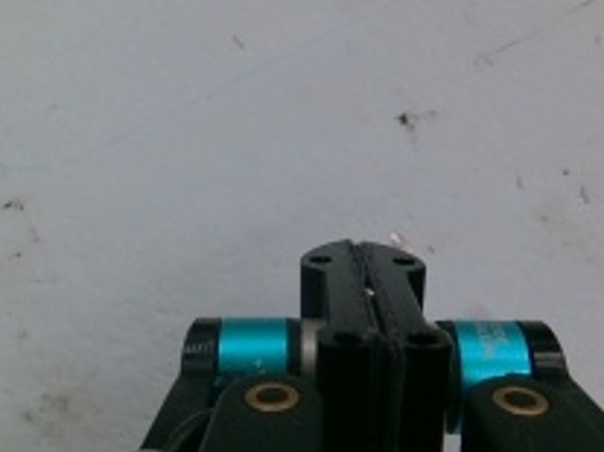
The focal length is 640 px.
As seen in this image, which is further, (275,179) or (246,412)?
(275,179)

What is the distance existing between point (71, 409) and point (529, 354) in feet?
0.34

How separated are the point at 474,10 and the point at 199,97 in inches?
4.07

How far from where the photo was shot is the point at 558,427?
0.218 feet

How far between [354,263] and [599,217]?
0.11m

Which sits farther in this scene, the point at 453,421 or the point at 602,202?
the point at 602,202

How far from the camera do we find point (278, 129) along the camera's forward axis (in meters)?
0.19

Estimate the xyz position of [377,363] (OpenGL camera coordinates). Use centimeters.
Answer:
(1.0, -1.8, -8.4)

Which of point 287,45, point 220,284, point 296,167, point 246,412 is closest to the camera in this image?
point 246,412

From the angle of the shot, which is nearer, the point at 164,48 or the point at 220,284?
the point at 220,284

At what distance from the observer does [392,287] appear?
10.2 cm

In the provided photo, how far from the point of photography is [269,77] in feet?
0.65

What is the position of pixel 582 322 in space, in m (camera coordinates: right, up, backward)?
(0.077, -0.027, -0.173)

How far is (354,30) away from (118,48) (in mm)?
76

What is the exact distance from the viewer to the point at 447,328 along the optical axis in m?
0.09

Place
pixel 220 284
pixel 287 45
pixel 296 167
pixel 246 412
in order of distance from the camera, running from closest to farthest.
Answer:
pixel 246 412 → pixel 220 284 → pixel 296 167 → pixel 287 45

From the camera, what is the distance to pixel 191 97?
0.19 meters

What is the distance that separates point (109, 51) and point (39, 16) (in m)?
0.03

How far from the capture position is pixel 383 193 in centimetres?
18.3

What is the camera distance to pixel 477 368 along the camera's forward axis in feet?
0.28

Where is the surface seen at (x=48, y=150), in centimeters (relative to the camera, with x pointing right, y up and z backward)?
(-7.0, 2.1, -17.4)

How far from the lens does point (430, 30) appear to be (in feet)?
0.71
